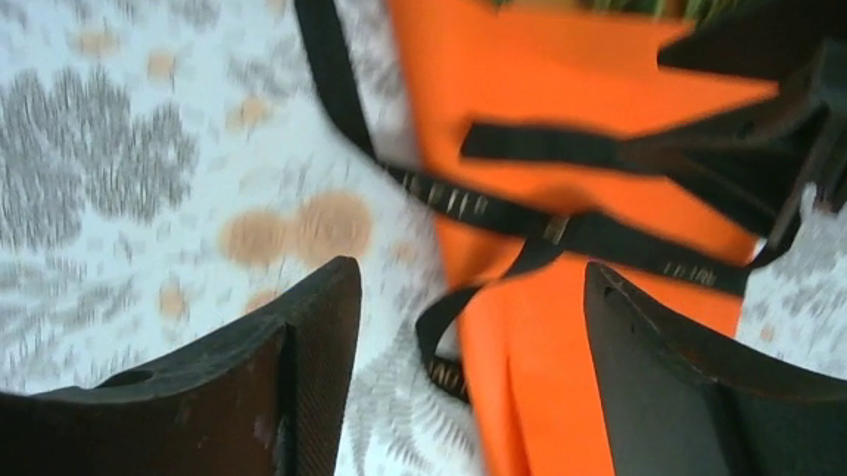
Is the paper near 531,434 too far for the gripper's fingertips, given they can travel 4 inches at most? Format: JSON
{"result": true}
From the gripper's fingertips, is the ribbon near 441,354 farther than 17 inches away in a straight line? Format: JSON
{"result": false}
